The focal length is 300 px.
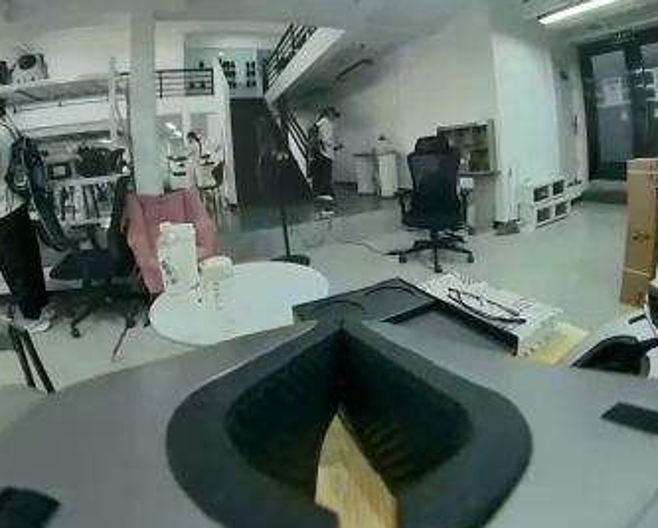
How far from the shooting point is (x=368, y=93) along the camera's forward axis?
4.643m

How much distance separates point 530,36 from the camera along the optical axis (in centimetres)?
271.3

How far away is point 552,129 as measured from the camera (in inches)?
129.25

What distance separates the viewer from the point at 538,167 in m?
3.322

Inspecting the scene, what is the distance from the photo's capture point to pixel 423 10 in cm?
275.0

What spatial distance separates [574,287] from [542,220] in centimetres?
166.4

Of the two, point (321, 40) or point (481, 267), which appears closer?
point (481, 267)

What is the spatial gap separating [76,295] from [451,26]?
496.5 cm

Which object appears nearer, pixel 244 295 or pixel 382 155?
pixel 244 295

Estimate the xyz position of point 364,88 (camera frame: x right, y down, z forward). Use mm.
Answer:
(647, -3108, 4675)

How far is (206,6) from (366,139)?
11.726ft

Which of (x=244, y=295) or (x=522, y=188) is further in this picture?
(x=522, y=188)

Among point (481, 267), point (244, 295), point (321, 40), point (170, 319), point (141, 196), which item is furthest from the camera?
point (321, 40)

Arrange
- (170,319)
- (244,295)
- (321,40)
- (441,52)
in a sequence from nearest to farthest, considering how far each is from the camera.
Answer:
(170,319) → (244,295) → (441,52) → (321,40)

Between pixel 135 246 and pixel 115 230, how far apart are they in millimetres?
169

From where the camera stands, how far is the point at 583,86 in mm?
3448

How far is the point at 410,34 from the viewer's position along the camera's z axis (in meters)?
3.062

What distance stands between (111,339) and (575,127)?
6.252 m

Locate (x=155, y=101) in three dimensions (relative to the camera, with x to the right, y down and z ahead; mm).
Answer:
(-1702, -1444, 2332)

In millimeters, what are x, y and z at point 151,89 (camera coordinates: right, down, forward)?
(-1722, -1530, 2248)

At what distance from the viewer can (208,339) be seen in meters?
0.628

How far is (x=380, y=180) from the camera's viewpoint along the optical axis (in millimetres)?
4602

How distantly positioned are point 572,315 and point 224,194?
493.1 centimetres
